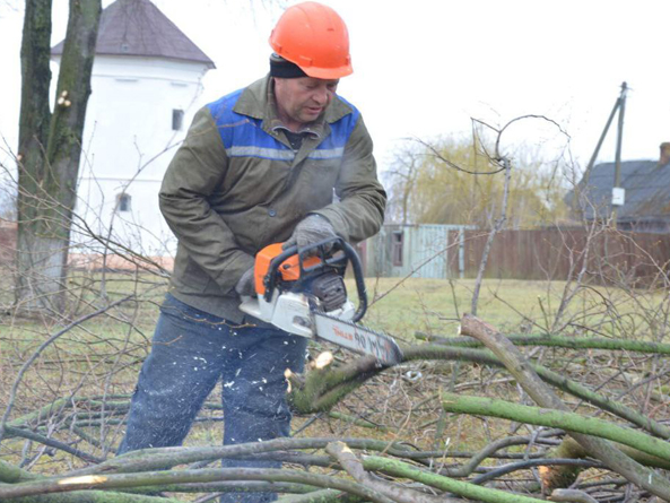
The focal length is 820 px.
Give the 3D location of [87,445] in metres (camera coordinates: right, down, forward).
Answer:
(-1.24, 0.97, 4.05)

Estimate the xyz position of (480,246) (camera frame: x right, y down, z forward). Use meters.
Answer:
(4.24, -0.13, 23.87)

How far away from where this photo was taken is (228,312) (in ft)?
9.91

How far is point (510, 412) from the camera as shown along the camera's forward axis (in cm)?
216

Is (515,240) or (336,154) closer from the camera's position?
(336,154)

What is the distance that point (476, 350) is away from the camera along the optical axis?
2.63m

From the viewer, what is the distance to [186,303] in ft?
10.0

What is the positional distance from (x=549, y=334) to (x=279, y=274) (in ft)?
3.63

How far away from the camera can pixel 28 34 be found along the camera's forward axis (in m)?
9.66

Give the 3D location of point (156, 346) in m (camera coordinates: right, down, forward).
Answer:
(-0.66, 0.35, 3.02)

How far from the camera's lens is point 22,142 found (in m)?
9.64

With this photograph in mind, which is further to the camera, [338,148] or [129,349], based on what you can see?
[129,349]

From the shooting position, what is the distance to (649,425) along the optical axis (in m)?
2.59

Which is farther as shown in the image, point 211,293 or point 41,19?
point 41,19

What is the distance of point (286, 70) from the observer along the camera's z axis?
287 centimetres

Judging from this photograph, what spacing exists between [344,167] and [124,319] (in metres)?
1.48

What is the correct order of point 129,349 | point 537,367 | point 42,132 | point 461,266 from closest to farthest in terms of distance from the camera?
point 537,367 < point 129,349 < point 42,132 < point 461,266

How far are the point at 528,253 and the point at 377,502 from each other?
78.5 feet

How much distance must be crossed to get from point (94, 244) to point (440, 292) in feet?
41.9

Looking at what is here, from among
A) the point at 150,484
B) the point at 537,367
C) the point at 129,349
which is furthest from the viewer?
the point at 129,349

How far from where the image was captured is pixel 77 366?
4.77m

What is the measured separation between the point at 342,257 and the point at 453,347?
471 millimetres

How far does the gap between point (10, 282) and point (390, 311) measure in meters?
5.48
